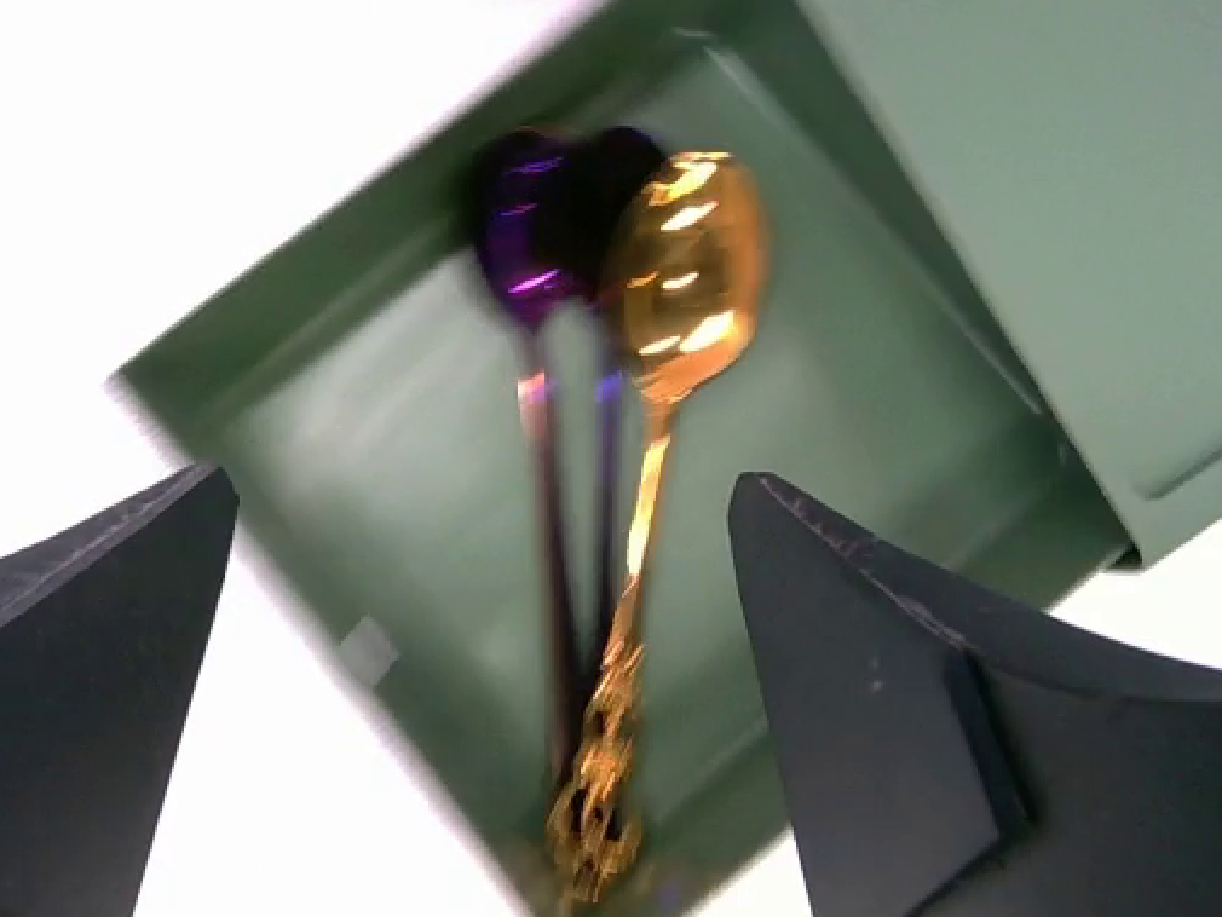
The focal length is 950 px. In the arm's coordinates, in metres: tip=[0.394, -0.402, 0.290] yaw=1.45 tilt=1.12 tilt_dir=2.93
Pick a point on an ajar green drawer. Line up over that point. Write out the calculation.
Ajar green drawer: at (990, 37)
Where the gripper would land: (410, 542)
Error right in the picture ≈ 0.133 m
Error up in the picture ≈ 0.121 m
Picture right, in the arm's axes = (cos(yaw), sin(yaw)) = (cos(1.45), sin(1.45)) = (0.121, 0.993)
Picture up, in the arm's axes = (-sin(yaw), cos(yaw)) = (-0.993, 0.121)
Move = error right · picture right + error up · picture up = 0.133 · (0.121, 0.993) + 0.121 · (-0.993, 0.121) = (-0.104, 0.147) m
Goal = tip + move = (0.394, -0.402) + (-0.104, 0.147) = (0.290, -0.255) m
Length of the move = √((-0.104)² + 0.147²) = 0.180 m
Lined up before the move (within 0.02 m)? 0.180 ≥ 0.02, so no
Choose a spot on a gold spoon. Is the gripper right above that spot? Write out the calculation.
Gold spoon: at (688, 250)
Where the gripper would land: (410, 542)
Error right in the picture ≈ 0.075 m
Error up in the picture ≈ 0.084 m
Picture right, in the arm's axes = (cos(yaw), sin(yaw)) = (cos(1.45), sin(1.45)) = (0.121, 0.993)
Picture up, in the arm's axes = (-sin(yaw), cos(yaw)) = (-0.993, 0.121)
Move = error right · picture right + error up · picture up = 0.075 · (0.121, 0.993) + 0.084 · (-0.993, 0.121) = (-0.074, 0.085) m
Goal = tip + move = (0.394, -0.402) + (-0.074, 0.085) = (0.320, -0.317) m
Length of the move = √((-0.074)² + 0.085²) = 0.113 m
Lined up (within 0.02 m)? 0.113 ≥ 0.02, so no
